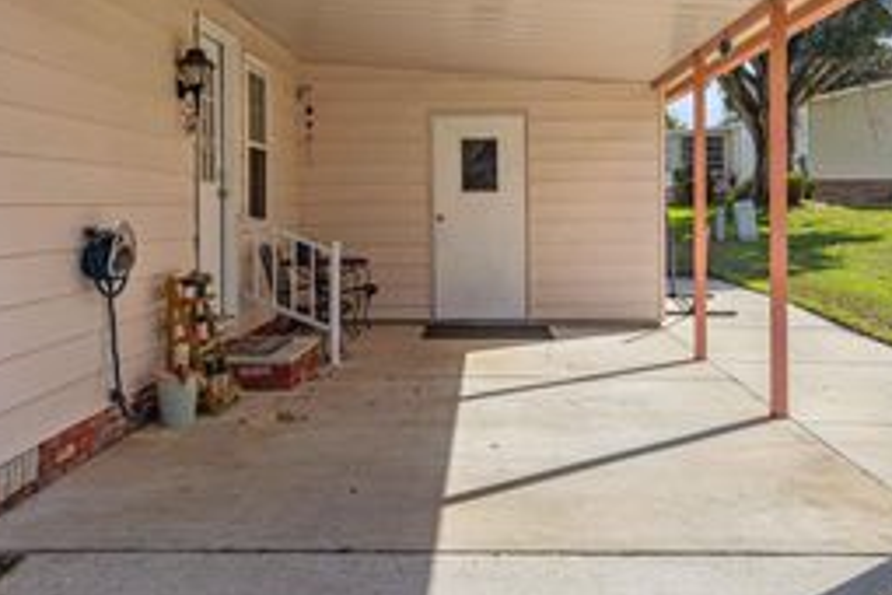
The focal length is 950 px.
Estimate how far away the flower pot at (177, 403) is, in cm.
484.8
